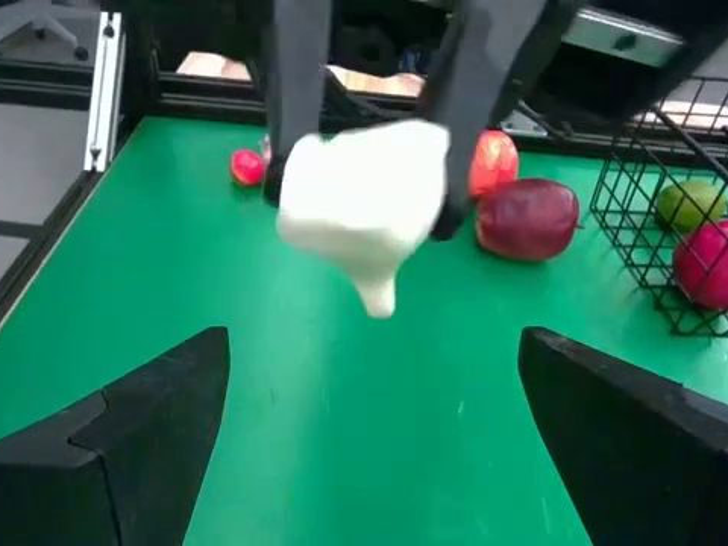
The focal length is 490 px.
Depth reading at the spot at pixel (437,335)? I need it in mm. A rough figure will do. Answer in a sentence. The spot at pixel (437,335) has a depth from the camera of 354mm.
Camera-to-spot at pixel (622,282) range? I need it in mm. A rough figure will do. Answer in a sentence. The camera is separated from the spot at pixel (622,282) by 418mm.
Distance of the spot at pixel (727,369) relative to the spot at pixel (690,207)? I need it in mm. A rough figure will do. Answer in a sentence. The vector from the spot at pixel (690,207) to the spot at pixel (727,369) has a length of 158mm.
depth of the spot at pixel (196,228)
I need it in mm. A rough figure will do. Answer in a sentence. The camera sees the spot at pixel (196,228) at a depth of 408mm.
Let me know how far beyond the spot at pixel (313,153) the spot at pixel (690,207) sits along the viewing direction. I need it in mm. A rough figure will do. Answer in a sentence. The depth gap between the spot at pixel (313,153) and the farther spot at pixel (690,207) is 363mm.
